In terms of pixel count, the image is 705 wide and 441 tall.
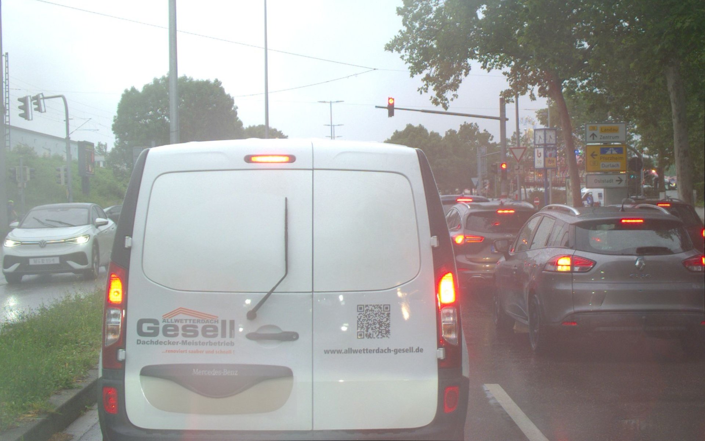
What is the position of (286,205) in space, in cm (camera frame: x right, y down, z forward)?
(-29, -5, 562)

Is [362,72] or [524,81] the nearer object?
[362,72]

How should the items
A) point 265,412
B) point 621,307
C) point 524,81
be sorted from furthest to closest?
point 524,81 → point 621,307 → point 265,412

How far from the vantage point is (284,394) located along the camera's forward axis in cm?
554

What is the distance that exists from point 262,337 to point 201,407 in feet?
1.34

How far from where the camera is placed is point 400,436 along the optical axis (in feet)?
18.4

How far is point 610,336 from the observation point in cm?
1162

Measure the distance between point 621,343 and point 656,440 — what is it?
3.01 ft

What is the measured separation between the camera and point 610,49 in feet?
126

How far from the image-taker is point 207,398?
5.56 metres

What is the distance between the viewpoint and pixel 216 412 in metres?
5.55

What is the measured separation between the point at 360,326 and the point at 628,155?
39.2 meters

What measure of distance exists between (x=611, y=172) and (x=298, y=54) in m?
39.2

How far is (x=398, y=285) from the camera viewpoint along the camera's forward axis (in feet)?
18.5

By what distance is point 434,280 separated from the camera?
5614 mm

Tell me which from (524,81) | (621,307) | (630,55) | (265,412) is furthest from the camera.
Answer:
(524,81)

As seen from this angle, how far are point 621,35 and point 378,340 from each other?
93.9ft

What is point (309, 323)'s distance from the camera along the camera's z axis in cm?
561

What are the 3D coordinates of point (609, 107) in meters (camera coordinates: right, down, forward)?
(8.96, -3.73, 43.50)

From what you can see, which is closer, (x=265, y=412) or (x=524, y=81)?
(x=265, y=412)

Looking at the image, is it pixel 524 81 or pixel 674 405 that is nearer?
pixel 674 405

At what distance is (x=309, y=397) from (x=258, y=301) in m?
0.48

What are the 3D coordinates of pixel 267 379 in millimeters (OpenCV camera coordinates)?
(-366, 719, 5558)
